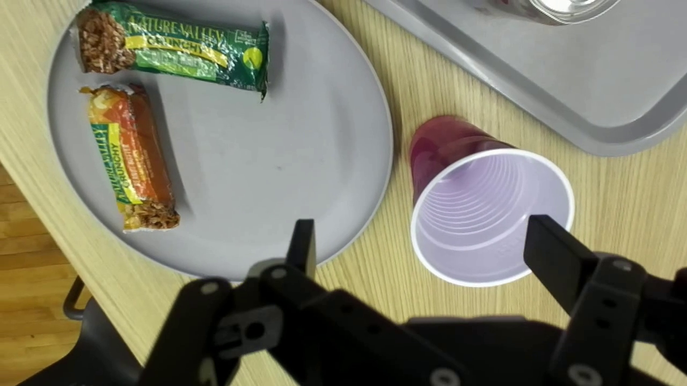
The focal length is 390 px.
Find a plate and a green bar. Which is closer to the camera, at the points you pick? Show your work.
Plate: pixel (279, 160), depth ≈ 32.8 cm
Green bar: pixel (182, 48), depth ≈ 26.0 cm
Depths: 26.0 < 32.8
Closer to the camera: green bar
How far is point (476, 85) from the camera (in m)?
0.303
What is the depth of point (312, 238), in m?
0.143
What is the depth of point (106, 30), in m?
0.256
